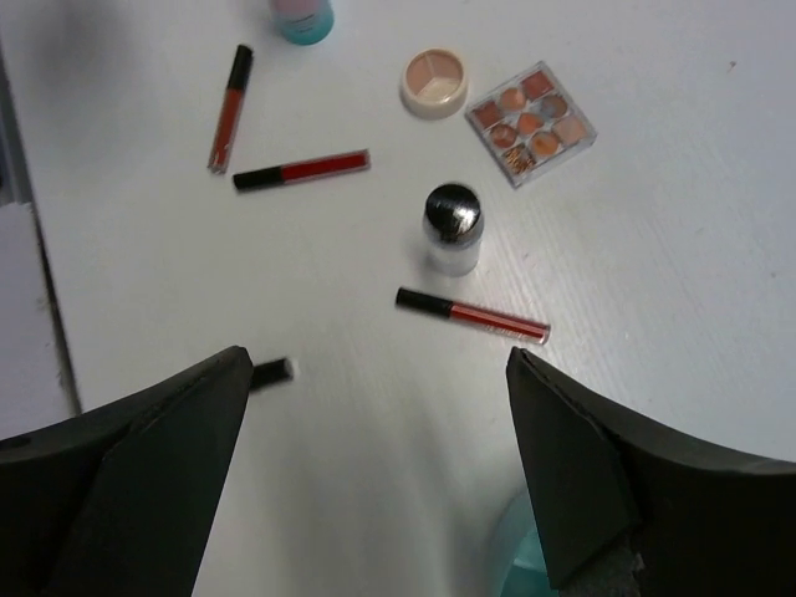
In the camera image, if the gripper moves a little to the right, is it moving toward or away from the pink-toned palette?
Toward
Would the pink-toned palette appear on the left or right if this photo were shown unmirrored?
Right
